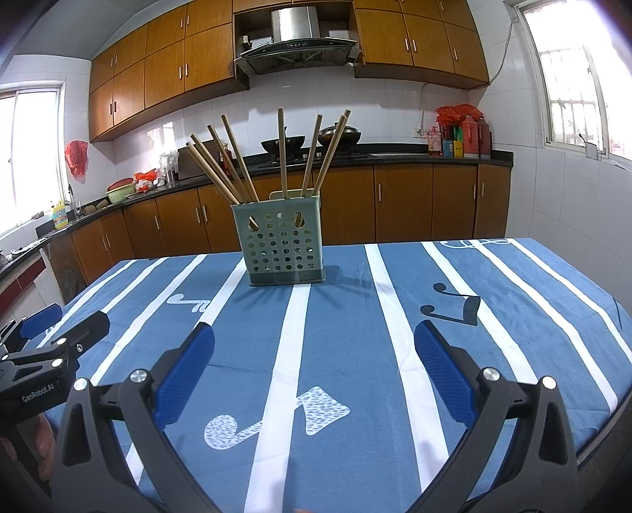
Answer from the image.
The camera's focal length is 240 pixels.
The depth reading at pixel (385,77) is 1.5 m.
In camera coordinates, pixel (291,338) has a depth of 0.3 m.
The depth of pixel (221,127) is 1.7 m.
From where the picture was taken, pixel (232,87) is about 1.5 m away.
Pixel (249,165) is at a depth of 1.8 m.
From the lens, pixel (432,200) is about 1.5 m away.
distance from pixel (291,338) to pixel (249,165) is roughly 1.9 m
